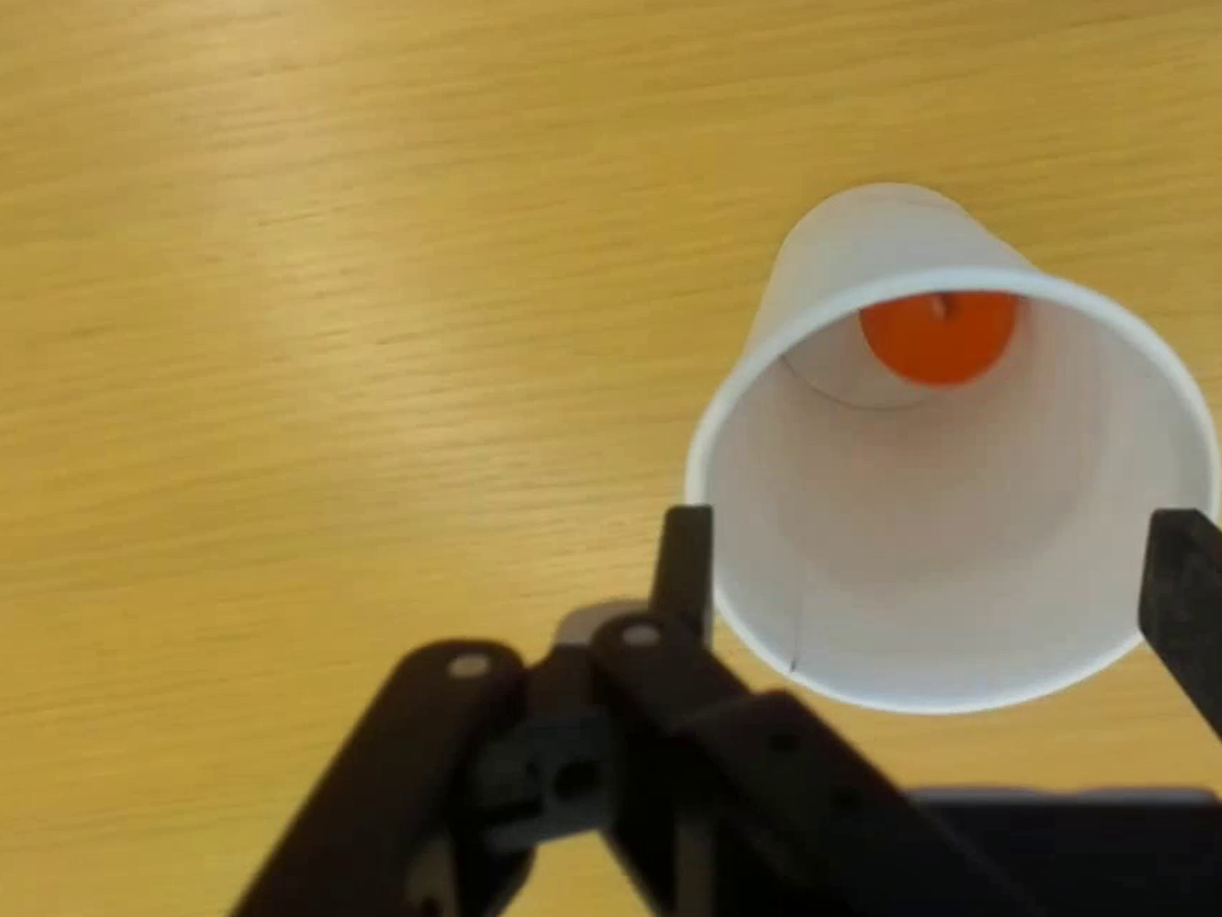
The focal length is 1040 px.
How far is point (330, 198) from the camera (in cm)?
26.1
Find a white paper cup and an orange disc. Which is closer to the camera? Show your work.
White paper cup: pixel (929, 512), depth ~ 24.2 cm
Orange disc: pixel (937, 336), depth ~ 26.7 cm
Comparison: 24.2 < 26.7
Closer to the camera: white paper cup
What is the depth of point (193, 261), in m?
0.269
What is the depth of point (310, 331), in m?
0.277
